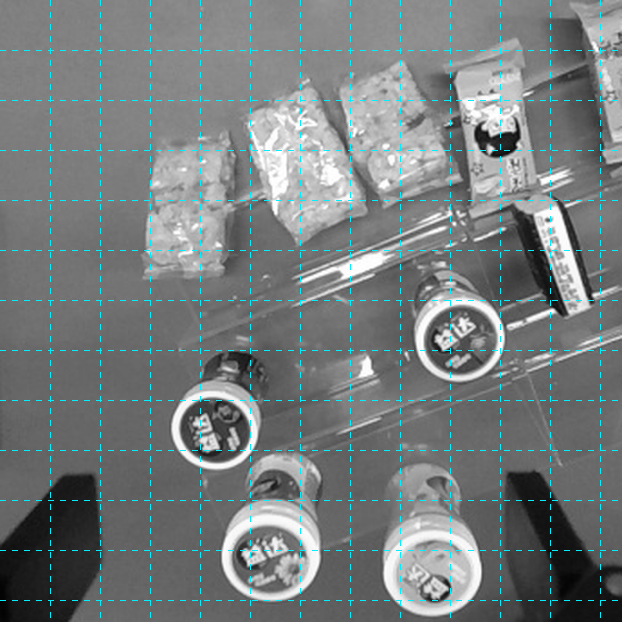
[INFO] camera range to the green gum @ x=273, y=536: 15.1 in
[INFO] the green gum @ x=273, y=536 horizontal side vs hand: Left
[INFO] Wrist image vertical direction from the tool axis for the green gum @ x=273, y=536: Down
